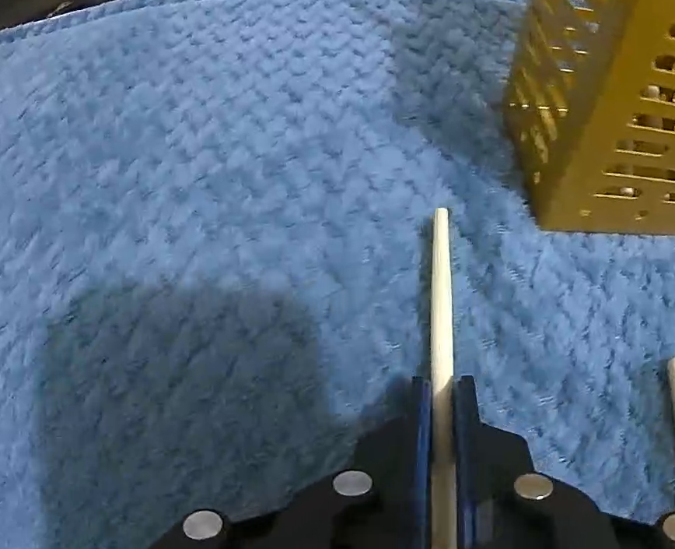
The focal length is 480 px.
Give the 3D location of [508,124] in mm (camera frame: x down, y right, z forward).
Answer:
(-62, 69, 182)

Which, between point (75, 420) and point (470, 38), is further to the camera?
point (470, 38)

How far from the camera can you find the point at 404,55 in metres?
0.214

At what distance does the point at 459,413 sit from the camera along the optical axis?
0.327ft

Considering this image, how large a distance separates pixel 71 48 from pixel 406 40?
20.9 cm

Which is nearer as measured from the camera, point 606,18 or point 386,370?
point 606,18

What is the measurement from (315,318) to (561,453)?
8.1 cm

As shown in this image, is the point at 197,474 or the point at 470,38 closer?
the point at 197,474

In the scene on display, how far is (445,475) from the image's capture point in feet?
0.354

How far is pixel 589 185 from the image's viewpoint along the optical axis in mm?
135

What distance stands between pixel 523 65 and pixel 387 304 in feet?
0.357

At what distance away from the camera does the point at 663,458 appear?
10.9 centimetres

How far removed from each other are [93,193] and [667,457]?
0.734 ft

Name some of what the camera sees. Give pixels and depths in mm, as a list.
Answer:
- blue towel (169, 153): 185 mm
- pale wooden chopstick (444, 322): 132 mm

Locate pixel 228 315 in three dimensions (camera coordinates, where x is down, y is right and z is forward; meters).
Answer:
(0.012, -0.034, 0.144)

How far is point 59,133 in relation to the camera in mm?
200

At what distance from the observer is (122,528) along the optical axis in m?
0.111

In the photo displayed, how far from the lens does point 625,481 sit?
107mm
